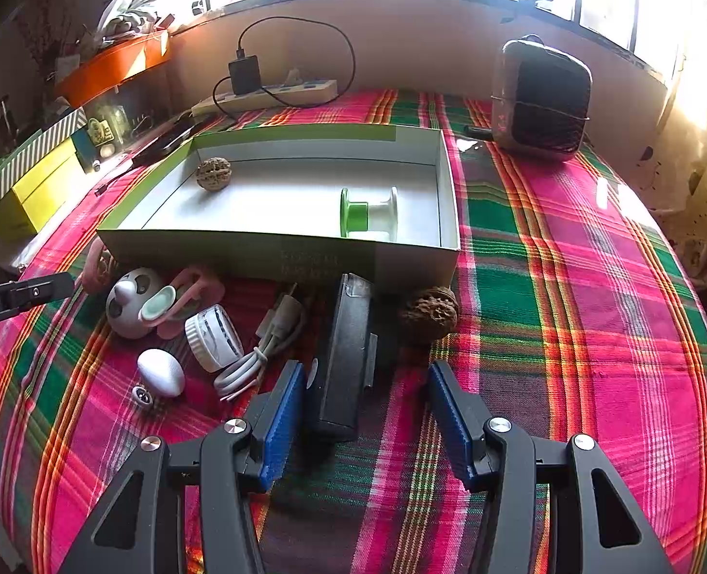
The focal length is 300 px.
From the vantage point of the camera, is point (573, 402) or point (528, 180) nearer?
point (573, 402)

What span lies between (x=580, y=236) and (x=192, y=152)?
36.3 centimetres

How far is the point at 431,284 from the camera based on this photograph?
14.1 cm

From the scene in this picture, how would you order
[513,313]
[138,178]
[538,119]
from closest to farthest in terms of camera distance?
[513,313] < [538,119] < [138,178]

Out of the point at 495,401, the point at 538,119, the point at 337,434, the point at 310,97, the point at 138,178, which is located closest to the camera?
the point at 337,434

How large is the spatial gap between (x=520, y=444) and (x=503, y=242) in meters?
0.14

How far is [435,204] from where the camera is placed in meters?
0.20

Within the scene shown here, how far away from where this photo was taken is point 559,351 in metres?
0.12

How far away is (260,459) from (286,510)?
4.7 centimetres

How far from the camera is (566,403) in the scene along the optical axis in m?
0.11

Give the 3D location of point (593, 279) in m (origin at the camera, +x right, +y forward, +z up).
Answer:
(0.162, 0.154, 0.006)

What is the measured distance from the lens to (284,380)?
100 millimetres

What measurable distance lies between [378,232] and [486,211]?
0.10m

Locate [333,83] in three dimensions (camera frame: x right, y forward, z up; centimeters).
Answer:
(-3.5, 39.6, 32.7)

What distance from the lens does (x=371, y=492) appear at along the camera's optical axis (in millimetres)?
94

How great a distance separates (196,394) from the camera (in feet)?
0.40

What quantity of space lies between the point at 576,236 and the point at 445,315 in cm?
15.8

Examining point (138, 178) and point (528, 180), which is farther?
point (138, 178)

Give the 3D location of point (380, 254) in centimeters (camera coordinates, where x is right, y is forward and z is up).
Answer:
(1.2, 13.1, 1.4)

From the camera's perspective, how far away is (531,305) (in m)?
0.14

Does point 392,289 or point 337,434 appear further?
point 392,289

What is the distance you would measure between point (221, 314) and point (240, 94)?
46.7 cm

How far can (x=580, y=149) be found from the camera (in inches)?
12.51
